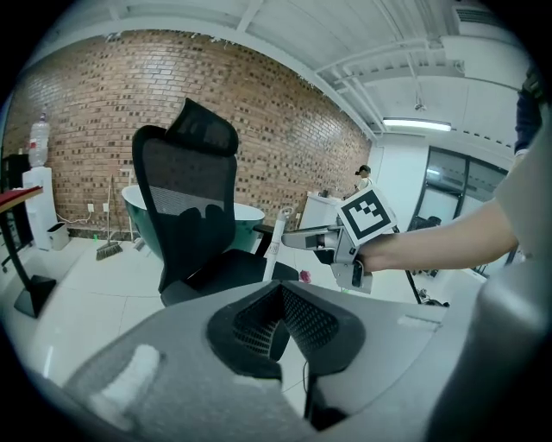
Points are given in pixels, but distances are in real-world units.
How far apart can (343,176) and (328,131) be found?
952 mm

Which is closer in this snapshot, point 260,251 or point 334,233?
point 334,233

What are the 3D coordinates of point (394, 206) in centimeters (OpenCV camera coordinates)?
(259.3, -23.6, 229.0)

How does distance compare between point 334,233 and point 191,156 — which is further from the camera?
point 191,156

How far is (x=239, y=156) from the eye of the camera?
4.387ft

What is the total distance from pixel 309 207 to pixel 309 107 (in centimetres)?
148.9

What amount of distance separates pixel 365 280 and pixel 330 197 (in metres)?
2.406

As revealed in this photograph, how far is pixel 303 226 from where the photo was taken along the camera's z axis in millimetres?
2128

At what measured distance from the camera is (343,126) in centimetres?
190.8

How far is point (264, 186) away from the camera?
5.332 feet

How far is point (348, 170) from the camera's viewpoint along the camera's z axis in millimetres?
2378

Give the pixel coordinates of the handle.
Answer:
(278, 243)

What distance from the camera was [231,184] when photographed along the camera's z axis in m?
0.660

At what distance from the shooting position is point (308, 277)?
123.9 centimetres

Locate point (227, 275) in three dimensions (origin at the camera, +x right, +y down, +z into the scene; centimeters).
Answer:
(-23.0, 27.2, 55.5)

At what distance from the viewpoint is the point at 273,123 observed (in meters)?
1.370

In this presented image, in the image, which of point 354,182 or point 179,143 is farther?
point 354,182

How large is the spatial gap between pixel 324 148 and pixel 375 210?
215.0cm
